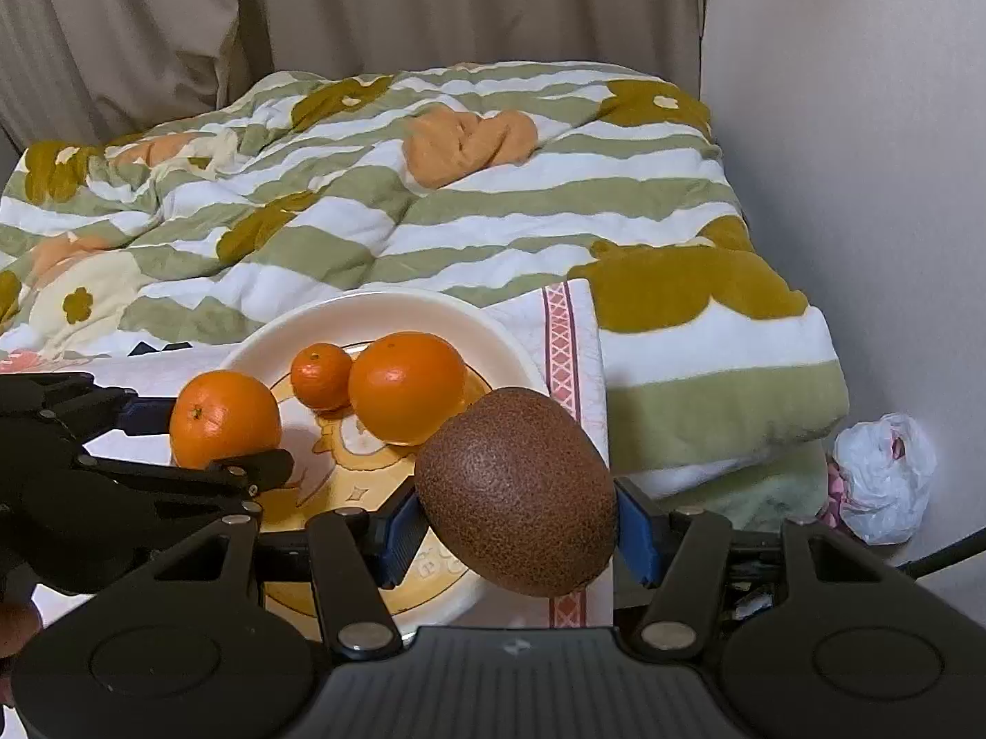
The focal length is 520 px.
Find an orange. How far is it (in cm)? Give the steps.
Location: (409, 377)
Endpoints: (362, 422), (452, 346)
Span in the image = sqrt((452 - 362)^2 + (422 - 346)^2) = 118 px
Physical span ≈ 5.7 cm
Depth = focal length * physical span / span in the image = 520 * 5.7 / 118 = 25.1 cm
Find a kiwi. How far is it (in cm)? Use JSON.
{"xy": [513, 487], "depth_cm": 11.6}
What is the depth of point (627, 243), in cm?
61.8
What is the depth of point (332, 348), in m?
0.27
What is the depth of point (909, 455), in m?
0.47
